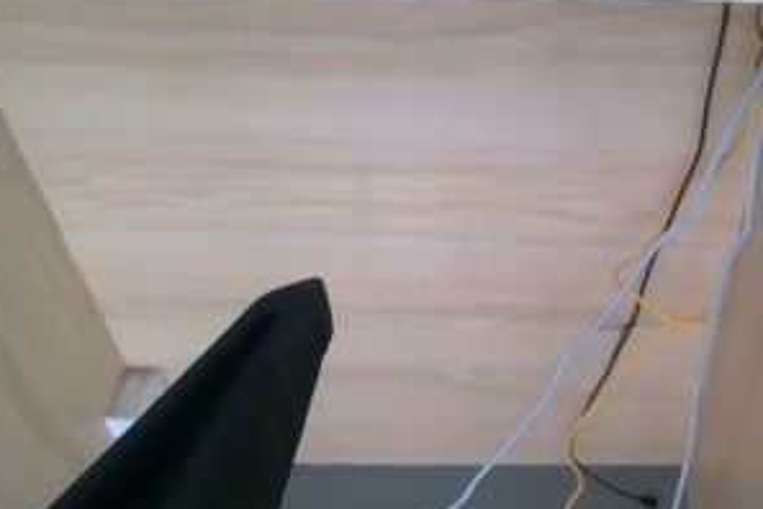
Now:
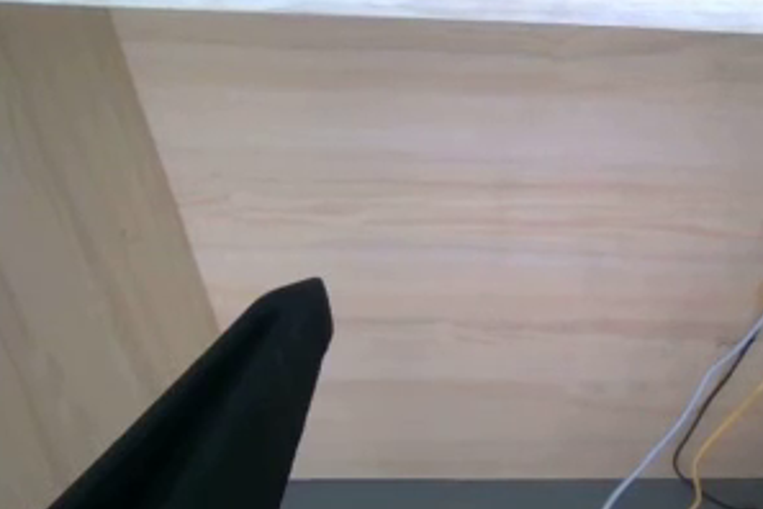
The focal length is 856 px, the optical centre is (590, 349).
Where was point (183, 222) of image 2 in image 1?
[46, 202]
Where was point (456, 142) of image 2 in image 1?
[304, 123]
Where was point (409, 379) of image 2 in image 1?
hidden
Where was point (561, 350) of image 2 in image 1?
[441, 334]
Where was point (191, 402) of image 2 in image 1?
on the gripper
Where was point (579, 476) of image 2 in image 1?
[477, 462]
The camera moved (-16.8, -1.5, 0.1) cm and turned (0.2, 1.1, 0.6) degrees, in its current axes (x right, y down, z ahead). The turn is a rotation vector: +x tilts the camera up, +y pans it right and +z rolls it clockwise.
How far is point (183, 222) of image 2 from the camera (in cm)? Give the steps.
In image 1: (46, 202)
Lens distortion: small
Without the rotation = (46, 202) rotated by (-0.2, -1.1, -0.6) degrees = (21, 209)
Shift in x = 21 - 183 = -162 px
Pixels from centre = 21 - 590 = -569 px
Depth = (focal length × move right - pixels from centre × move ahead) / shift = (856 × (-16.8) - (-569) × 0.1) / (-162) = (-14380.8 - (-56.9)) / (-162) = -14323.9 / (-162) = 88.4 cm
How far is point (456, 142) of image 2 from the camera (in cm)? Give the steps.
In image 1: (304, 123)
Lens distortion: small
Without the rotation = (304, 123) rotated by (-0.2, -1.1, -0.6) degrees = (284, 128)
Shift in x = 284 - 456 = -172 px
Pixels from centre = 284 - 590 = -306 px
Depth = (focal length × move right - pixels from centre × move ahead) / shift = (856 × (-16.8) - (-306) × 0.1) / (-172) = (-14380.8 - (-30.6)) / (-172) = -14350.2 / (-172) = 83.4 cm
